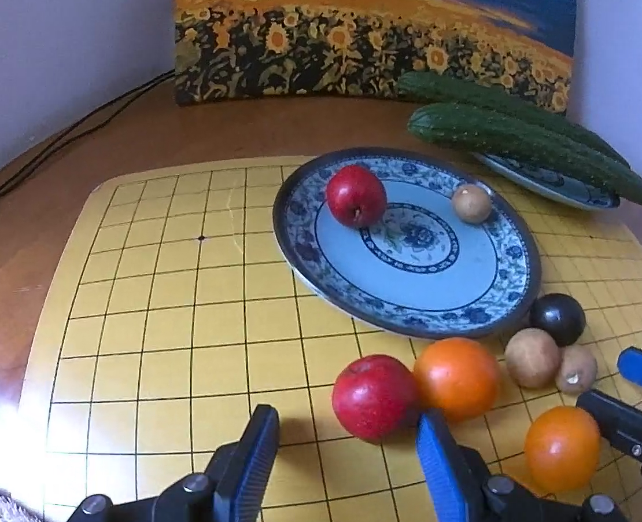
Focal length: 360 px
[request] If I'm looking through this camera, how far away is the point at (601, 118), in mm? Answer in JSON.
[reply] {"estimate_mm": 398}
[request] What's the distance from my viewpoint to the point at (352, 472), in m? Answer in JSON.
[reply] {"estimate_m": 0.109}
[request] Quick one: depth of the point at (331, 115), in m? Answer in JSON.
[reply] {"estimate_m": 0.314}
